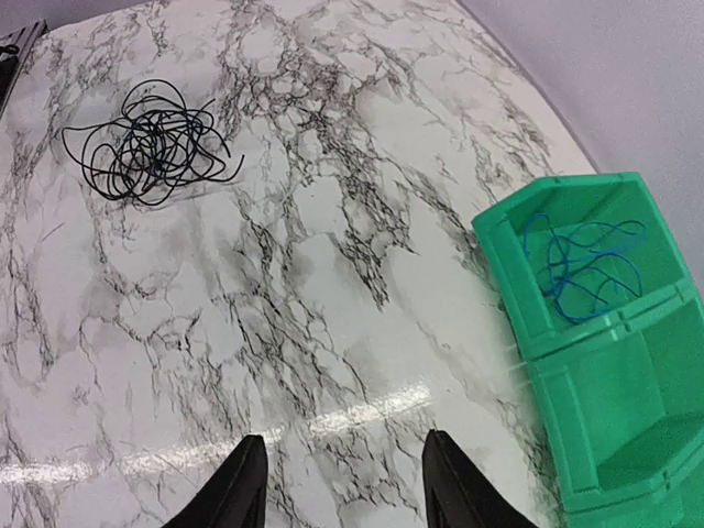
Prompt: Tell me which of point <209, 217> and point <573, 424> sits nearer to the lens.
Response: point <573, 424>

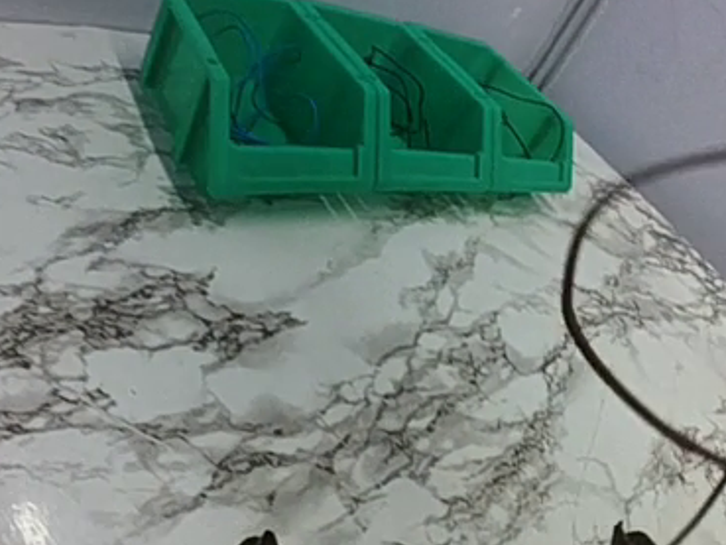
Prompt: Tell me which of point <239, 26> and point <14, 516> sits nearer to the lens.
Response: point <14, 516>

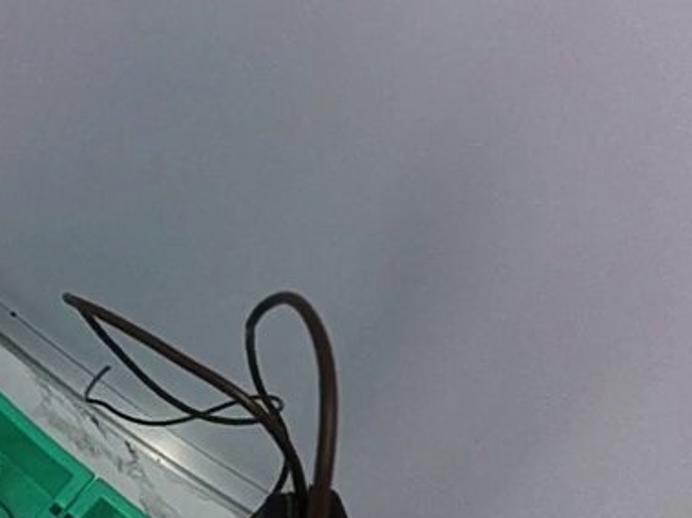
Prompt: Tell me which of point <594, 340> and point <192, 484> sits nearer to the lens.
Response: point <594, 340>

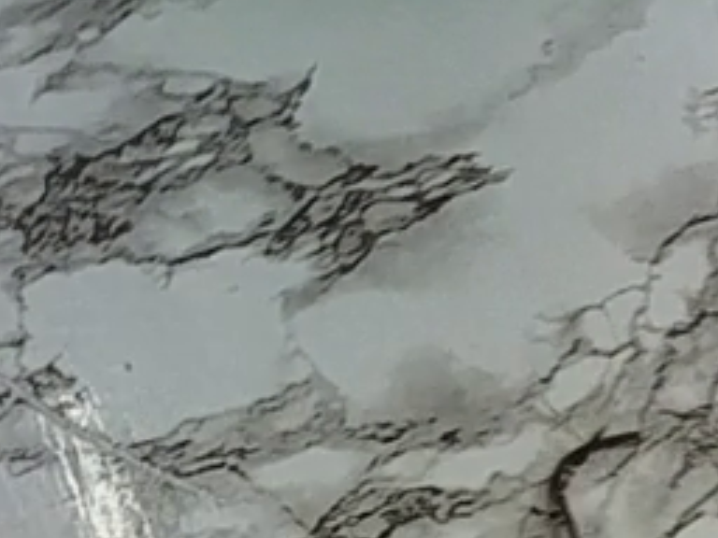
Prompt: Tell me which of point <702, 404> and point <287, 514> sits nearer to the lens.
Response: point <287, 514>

